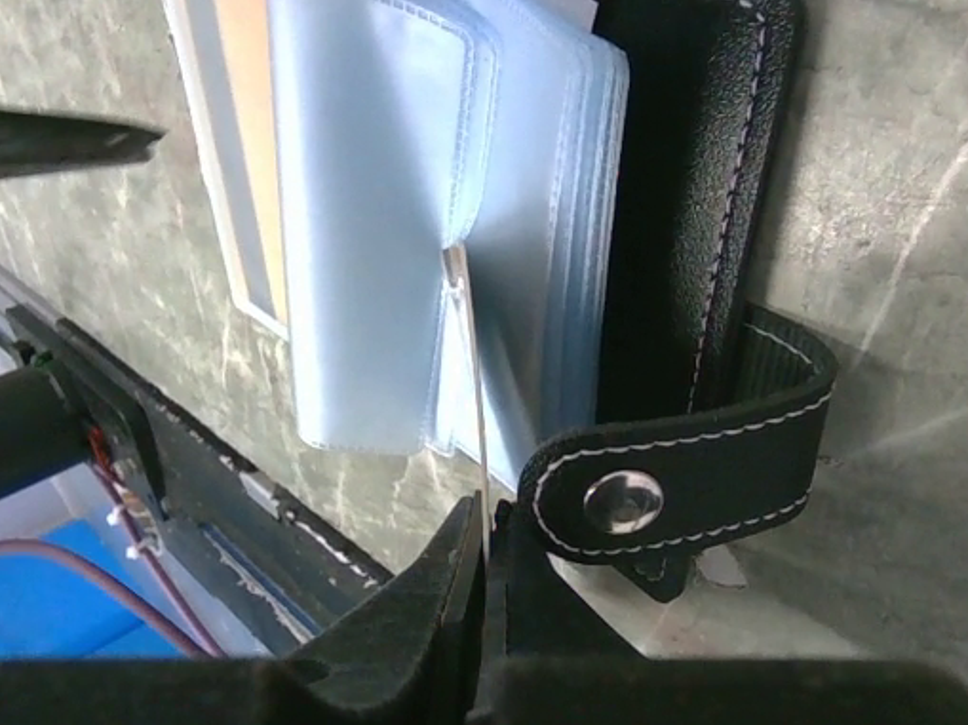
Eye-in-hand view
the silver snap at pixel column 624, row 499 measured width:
1.0 cm.
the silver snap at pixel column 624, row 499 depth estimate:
10.2 cm.
